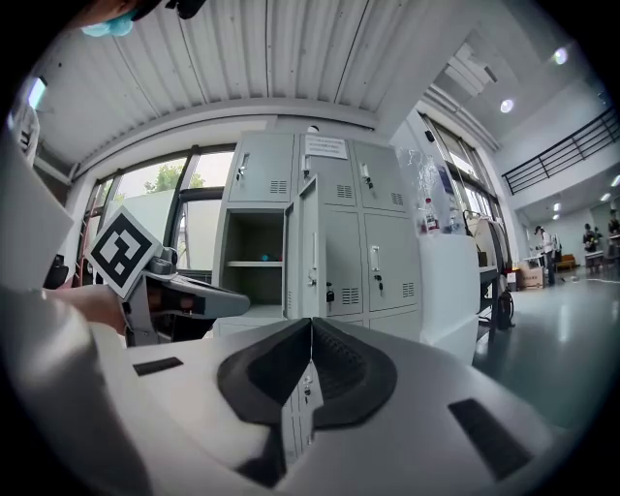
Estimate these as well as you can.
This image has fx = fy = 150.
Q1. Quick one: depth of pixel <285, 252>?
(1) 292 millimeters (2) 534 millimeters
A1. 2

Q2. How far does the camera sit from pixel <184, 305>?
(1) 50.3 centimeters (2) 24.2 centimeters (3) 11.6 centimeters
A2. 3

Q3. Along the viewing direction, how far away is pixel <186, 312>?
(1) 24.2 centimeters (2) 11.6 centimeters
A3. 2

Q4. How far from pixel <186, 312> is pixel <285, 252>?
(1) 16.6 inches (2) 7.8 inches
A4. 1

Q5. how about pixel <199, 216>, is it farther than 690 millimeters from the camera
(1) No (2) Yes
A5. 2

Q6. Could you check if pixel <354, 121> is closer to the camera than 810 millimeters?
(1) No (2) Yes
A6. 1

